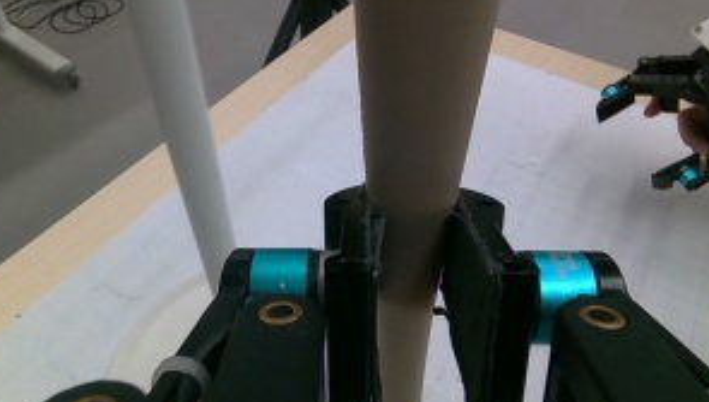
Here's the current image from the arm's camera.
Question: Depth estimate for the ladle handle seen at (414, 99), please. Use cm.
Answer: About 7.6 cm

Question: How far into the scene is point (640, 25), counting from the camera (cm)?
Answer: About 206.3 cm

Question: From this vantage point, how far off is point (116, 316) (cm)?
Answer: About 42.4 cm

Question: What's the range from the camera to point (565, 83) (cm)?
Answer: About 67.7 cm

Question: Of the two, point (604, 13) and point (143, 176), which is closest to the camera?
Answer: Point (143, 176)

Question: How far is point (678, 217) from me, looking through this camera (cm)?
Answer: About 52.3 cm

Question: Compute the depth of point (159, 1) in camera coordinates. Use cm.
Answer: About 15.6 cm

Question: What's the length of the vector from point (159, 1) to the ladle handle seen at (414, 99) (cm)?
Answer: About 11.4 cm

